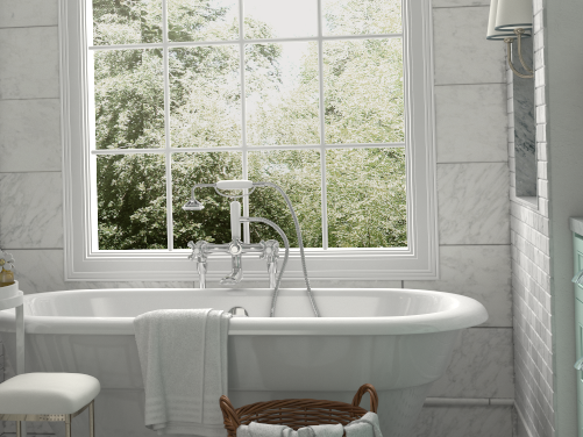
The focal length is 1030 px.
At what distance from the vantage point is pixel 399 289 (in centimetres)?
466

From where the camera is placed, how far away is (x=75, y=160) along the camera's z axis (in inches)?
199

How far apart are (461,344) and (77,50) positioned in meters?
2.33

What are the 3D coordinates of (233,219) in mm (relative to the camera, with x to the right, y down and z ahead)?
(-273, 2, 4828)

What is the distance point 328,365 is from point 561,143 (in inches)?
46.8

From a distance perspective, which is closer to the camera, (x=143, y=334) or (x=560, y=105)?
(x=560, y=105)

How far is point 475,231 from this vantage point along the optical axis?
4.90m

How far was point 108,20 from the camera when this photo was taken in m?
10.1

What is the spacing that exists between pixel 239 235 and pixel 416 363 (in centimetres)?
119

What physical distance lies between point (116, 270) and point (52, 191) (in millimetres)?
509

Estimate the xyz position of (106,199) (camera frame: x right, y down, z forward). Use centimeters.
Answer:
(-186, -19, 1028)

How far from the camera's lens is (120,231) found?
1029 cm

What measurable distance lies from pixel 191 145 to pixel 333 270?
5.41m

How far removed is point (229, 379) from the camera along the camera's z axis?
13.2 ft

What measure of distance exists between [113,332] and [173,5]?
262 inches

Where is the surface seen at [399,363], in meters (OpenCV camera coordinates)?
(0.41, 0.54, 3.98)

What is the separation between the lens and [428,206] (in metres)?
4.91

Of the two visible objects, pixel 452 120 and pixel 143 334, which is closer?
pixel 143 334

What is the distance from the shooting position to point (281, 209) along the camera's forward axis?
10116 mm

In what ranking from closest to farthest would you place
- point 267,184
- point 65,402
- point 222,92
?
point 65,402, point 267,184, point 222,92

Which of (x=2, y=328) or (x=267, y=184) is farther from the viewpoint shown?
(x=267, y=184)

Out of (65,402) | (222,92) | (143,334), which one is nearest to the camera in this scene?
(65,402)

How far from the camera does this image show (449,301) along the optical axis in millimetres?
4407
